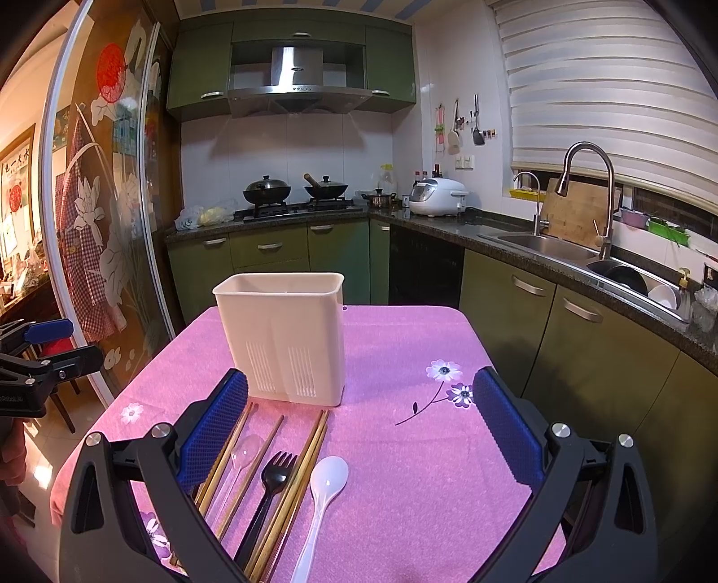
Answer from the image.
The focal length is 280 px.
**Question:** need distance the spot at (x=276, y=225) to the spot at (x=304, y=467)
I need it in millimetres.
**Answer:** approximately 1491 millimetres

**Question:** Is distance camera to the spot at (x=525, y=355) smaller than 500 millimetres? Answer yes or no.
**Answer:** no

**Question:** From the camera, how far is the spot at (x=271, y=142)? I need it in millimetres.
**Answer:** approximately 1807 millimetres

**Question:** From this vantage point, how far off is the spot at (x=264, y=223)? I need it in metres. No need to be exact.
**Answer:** approximately 1.51 metres

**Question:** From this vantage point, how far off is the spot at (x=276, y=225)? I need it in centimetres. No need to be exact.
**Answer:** approximately 155 centimetres

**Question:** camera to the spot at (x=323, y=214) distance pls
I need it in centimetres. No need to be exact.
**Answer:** approximately 166 centimetres

